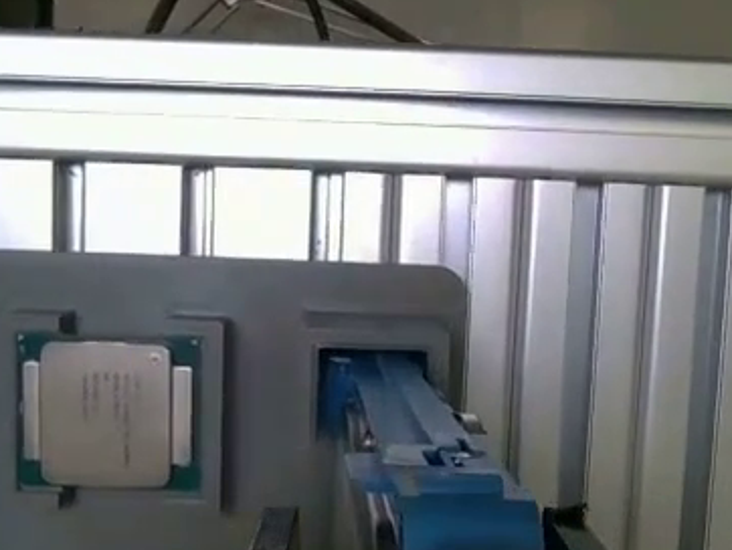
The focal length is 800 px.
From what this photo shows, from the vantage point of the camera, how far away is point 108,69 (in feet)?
0.81

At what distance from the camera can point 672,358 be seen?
255mm

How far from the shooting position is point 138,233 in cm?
24.7

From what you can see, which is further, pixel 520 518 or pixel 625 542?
pixel 625 542

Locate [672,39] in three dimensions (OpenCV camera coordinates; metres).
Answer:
(0.407, -0.313, 1.073)

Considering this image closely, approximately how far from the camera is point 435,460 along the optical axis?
0.14m

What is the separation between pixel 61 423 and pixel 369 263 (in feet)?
0.33

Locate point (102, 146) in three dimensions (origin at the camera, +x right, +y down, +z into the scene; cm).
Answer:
(-8.1, -3.9, 24.6)

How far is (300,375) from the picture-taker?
23.9 cm

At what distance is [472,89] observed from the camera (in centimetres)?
25.1

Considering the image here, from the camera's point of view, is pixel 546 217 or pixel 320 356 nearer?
pixel 320 356

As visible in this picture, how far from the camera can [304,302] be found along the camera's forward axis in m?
0.24

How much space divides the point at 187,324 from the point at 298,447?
49 millimetres

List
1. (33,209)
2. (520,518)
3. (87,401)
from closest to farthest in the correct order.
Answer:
1. (520,518)
2. (87,401)
3. (33,209)

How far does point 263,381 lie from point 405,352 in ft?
0.14

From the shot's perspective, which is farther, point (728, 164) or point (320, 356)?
point (728, 164)

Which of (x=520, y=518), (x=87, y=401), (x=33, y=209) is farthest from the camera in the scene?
(x=33, y=209)

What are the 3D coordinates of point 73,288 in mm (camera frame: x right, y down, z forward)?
(-87, 4, 238)

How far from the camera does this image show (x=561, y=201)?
0.25 meters

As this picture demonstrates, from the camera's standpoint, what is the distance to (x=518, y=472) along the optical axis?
0.825 ft

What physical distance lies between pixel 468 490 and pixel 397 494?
0.01 m

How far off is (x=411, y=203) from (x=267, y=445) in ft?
0.28

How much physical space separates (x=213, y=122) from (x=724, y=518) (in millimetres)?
205
